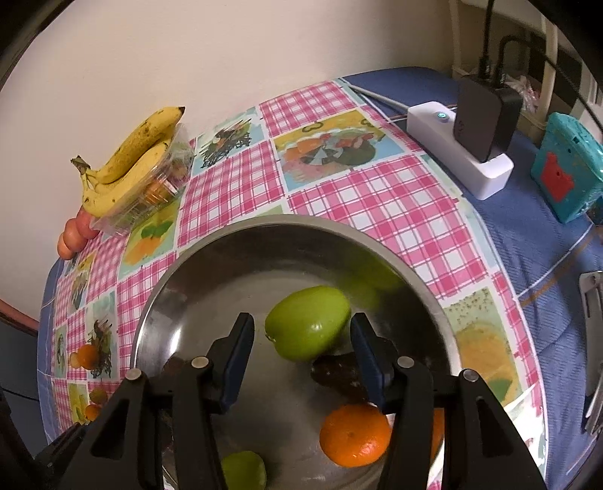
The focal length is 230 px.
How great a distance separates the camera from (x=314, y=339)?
111 mm

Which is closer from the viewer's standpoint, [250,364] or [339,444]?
[339,444]

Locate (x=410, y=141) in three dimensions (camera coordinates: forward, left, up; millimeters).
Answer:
(186, -108, 115)

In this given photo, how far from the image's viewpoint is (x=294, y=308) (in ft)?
0.389

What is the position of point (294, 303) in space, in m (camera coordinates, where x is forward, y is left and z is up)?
(0.122, 0.003, -0.024)

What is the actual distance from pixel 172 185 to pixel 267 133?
0.141 metres

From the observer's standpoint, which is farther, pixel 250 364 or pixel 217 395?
pixel 250 364

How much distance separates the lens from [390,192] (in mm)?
165

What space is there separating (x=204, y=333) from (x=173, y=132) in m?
0.276

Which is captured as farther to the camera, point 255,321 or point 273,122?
point 273,122

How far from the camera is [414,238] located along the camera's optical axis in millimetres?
148

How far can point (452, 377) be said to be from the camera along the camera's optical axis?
0.066m

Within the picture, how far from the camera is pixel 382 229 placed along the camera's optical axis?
156 millimetres

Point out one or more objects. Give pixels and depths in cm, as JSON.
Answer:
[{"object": "green fruit", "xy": [306, 327], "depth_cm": 11.2}, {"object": "orange", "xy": [354, 435], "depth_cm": 8.8}]

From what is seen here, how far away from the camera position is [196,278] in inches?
6.77

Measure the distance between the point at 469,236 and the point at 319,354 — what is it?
0.133 metres

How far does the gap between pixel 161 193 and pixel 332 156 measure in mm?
218

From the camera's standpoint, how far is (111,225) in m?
0.260
